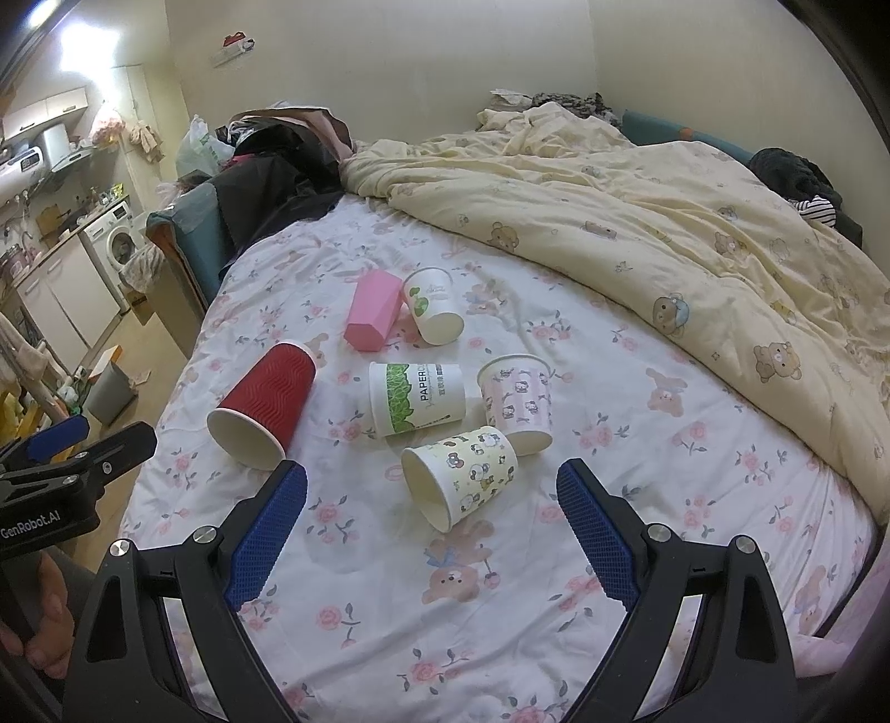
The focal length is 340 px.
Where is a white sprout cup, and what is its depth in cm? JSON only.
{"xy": [434, 312], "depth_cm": 38.4}
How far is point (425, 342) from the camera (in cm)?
42.1
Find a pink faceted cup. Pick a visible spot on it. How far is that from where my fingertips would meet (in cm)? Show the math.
Where the fingertips would meet: at (434, 464), depth ≈ 12.9 cm
Pink faceted cup: at (373, 312), depth ≈ 39.8 cm
Forward = object depth − fingertip depth = 39.8 − 12.9 = 26.9 cm
Right of the fingertips ≈ -7.0 cm
Down from the fingertips ≈ -10.5 cm
Distance = √(forward² + right² + down²) = √(26.9² + (-7.0)² + (-10.5)²) = 29.7 cm
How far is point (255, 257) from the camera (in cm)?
61.1
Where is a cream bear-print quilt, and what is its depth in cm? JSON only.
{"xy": [668, 223], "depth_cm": 44.9}
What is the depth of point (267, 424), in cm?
27.1
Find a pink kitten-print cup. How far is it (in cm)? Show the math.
Location: (518, 401)
Opposite edges: (484, 406), (550, 404)
Apparent size = √((550 − 484)² + (406 − 404)²) = 66 px
Real size ≈ 5.6 cm
Distance = focal length × real size ÷ apparent size = 340 × 5.6 ÷ 66 = 28.8 cm
